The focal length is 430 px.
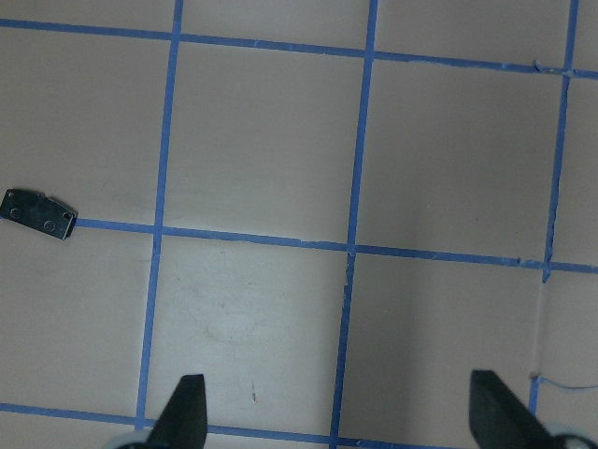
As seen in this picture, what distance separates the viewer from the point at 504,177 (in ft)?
1.753

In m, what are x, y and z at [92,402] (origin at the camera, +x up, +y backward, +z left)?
(-0.218, -0.536, 0.259)

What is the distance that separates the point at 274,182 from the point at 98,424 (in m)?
0.370

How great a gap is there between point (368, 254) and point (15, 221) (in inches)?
17.03

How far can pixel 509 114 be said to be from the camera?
1.752 ft

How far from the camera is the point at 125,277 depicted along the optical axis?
536 millimetres

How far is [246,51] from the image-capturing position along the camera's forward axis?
535mm

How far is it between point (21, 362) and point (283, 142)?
0.424 meters

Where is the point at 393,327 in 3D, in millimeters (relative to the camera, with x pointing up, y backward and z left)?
(-125, -535, -114)

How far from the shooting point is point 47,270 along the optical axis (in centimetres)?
53.6

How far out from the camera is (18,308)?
1.759 feet

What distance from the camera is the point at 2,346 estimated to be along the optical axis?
53.6cm

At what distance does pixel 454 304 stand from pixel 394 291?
0.075m

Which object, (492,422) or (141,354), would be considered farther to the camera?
(141,354)

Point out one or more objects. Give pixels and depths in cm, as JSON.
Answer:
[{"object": "black plate", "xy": [38, 215], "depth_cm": 52.6}]

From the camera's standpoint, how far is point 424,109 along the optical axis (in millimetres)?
534

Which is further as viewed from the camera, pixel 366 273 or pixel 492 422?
pixel 366 273
